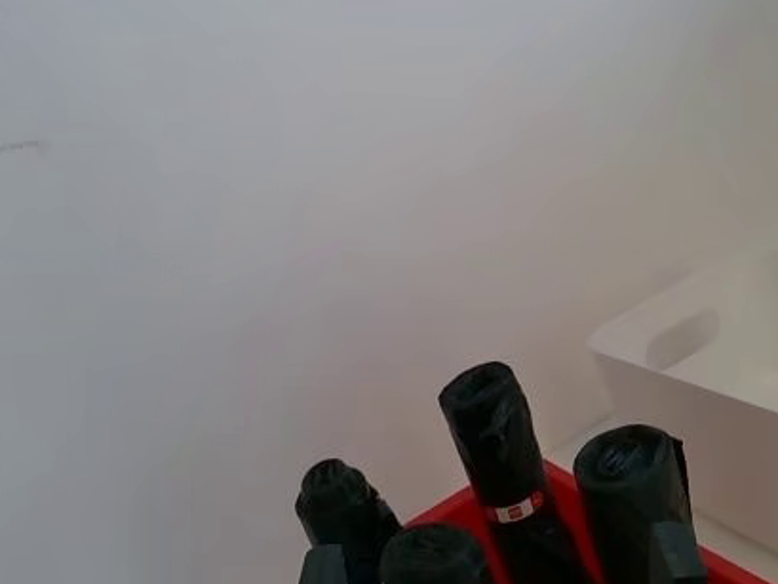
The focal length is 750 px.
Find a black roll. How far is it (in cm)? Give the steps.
Location: (484, 404)
Endpoints: (482, 505), (546, 481)
Span in the image = sqrt((546 - 482)^2 + (505 - 481)^2) = 68 px
Physical span ≈ 3.9 cm
Distance = focal length * physical span / span in the image = 750 * 3.9 / 68 = 43.0 cm
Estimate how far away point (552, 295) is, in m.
0.607
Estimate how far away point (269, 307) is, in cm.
49.9
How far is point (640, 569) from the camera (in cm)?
30.7
